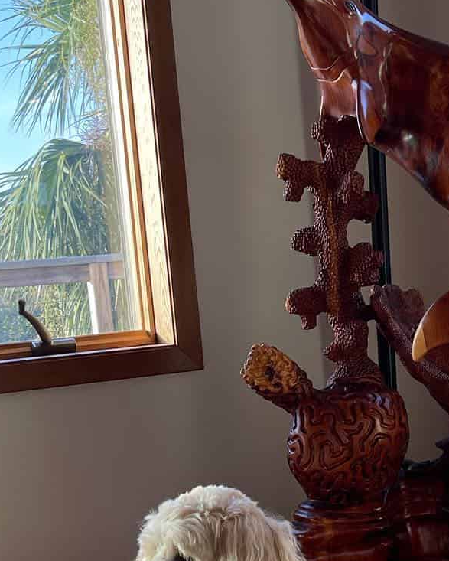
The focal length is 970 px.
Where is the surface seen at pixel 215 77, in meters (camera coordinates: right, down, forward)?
(-0.03, -0.63, 3.24)

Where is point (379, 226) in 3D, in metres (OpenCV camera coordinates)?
(0.44, -0.15, 2.88)

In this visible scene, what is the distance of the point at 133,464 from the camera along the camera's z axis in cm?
302

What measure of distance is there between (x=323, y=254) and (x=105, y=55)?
1.20 m

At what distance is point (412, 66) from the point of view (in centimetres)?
229

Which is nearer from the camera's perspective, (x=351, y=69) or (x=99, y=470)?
(x=351, y=69)

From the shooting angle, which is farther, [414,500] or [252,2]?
[252,2]

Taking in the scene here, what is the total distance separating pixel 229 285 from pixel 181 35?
787mm

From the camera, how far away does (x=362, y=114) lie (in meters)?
2.37

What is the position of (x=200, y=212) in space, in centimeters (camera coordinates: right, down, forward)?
(-8, -21, 319)

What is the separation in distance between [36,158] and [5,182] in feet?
0.42

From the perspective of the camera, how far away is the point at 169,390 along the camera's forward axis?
10.1ft

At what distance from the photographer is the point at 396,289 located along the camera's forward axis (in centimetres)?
252

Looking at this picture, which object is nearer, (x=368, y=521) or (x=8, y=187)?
(x=368, y=521)

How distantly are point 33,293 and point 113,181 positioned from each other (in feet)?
1.53

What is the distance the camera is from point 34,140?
317cm

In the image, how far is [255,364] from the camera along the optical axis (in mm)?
2388

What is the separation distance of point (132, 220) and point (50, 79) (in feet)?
1.67

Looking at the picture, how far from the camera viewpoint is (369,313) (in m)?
2.52

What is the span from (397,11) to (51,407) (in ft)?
5.83

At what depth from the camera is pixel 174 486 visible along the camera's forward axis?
308 centimetres
